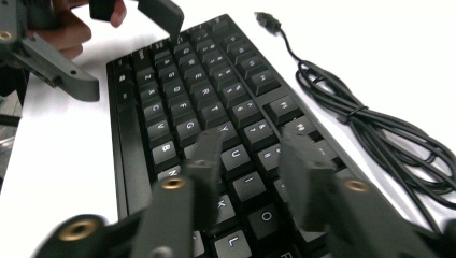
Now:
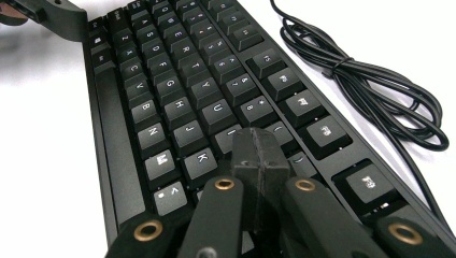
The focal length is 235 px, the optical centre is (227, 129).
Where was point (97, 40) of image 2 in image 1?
[121, 77]
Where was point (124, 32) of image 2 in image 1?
[147, 71]
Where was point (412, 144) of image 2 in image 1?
[430, 198]
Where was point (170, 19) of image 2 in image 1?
[191, 61]
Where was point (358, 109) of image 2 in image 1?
[374, 158]
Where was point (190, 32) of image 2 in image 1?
[210, 75]
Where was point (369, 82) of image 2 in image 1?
[385, 131]
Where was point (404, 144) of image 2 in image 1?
[423, 198]
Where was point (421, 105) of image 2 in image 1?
[438, 159]
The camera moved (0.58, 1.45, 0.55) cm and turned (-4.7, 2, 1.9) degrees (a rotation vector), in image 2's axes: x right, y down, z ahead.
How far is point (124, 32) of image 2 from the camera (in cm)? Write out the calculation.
Match in image 1: (147, 71)
Lens distortion: small
Without the rotation = (147, 71) rotated by (4.7, -2, -1.9) degrees = (133, 52)
Disparity in y = 52 - 32 = 20 px
Pixels from centre = 52 - 129 = -77 px
Depth = (focal length * move down - pixels from centre * move ahead) / disparity = (235 * 1.45 - (-77) * 0.55) / 20 = (340.75 - (-42.35)) / 20 = 383.1 / 20 = 19.2 cm
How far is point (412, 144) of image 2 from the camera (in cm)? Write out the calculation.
Match in image 1: (430, 198)
Lens distortion: small
Without the rotation = (430, 198) rotated by (4.7, -2, -1.9) degrees = (414, 170)
Disparity in y = 170 - 144 = 26 px
Pixels from centre = 170 - 129 = 41 px
Depth = (focal length * move down - pixels from centre * move ahead) / disparity = (235 * 1.45 - 41 * 0.55) / 26 = (340.75 - 22.55) / 26 = 318.2 / 26 = 12.2 cm
